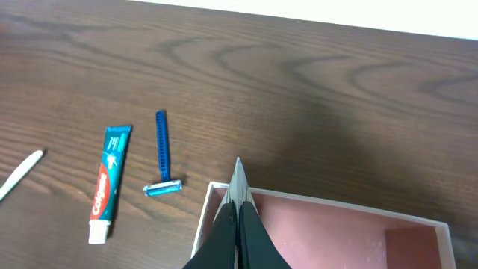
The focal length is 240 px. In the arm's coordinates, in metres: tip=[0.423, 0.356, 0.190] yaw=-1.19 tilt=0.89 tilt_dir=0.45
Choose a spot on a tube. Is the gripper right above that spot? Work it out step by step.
Tube: pixel (116, 135)
Spot straight below the gripper: (251, 241)
Offset right in the image ~ -0.176 m
Offset up in the image ~ 0.126 m
Image right, in the arm's axes = (cos(yaw), sin(yaw)) = (cos(-1.19), sin(-1.19)) = (0.372, -0.928)
Image up, in the arm's axes = (-sin(yaw), cos(yaw)) = (0.928, 0.372)
Move = offset right * image right + offset up * image up = -0.176 * (0.372, -0.928) + 0.126 * (0.928, 0.372) = (0.051, 0.210) m
Goal = tip + move = (0.423, 0.356) + (0.051, 0.210) = (0.474, 0.566) m
Distance to move = sqrt(0.051**2 + 0.210**2) = 0.216 m
Lined up (within 0.02 m)? 0.216 >= 0.02, so no
